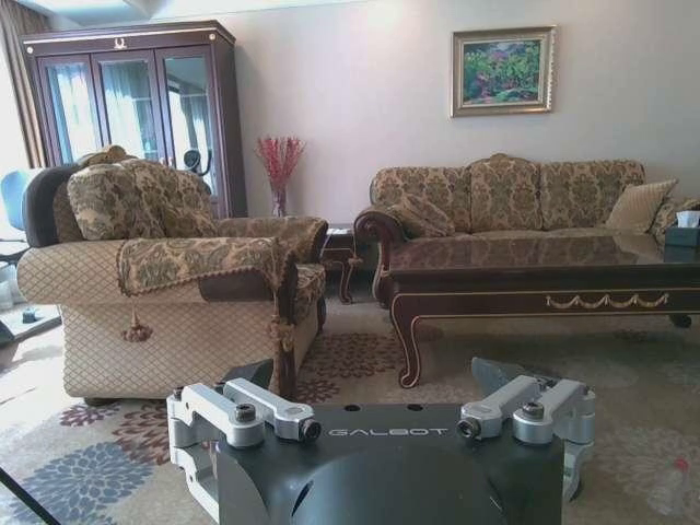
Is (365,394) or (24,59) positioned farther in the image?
(24,59)

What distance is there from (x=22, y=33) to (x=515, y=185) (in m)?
3.98

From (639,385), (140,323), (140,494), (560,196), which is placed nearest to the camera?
(140,494)

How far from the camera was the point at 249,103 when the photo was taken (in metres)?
3.63

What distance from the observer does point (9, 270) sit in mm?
2433

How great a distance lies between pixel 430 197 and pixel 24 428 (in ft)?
9.10

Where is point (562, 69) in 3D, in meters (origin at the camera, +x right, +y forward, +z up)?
(1.670, 3.384, 1.580)

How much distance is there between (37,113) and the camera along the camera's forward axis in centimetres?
338.7

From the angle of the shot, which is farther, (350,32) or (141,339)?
(350,32)

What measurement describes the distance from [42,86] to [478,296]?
3692 millimetres

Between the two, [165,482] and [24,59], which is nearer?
[165,482]

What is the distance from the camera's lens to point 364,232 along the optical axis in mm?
2848

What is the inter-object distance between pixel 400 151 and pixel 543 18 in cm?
147.7

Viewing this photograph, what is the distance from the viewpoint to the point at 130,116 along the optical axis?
339.6 centimetres

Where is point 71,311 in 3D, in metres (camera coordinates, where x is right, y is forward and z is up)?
(-1.052, 1.604, -0.159)

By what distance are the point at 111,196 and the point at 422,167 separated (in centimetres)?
238.5

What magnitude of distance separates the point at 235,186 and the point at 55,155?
57.65 inches

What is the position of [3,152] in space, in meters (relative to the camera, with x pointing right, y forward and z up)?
(-2.588, 3.176, 0.865)

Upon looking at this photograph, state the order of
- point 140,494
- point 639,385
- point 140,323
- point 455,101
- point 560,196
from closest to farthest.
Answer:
point 140,494 → point 140,323 → point 639,385 → point 560,196 → point 455,101

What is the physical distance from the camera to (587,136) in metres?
3.47

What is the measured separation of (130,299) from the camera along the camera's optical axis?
1.47 meters

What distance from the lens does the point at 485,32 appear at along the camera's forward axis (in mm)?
3365

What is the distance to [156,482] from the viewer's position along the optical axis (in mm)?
1264
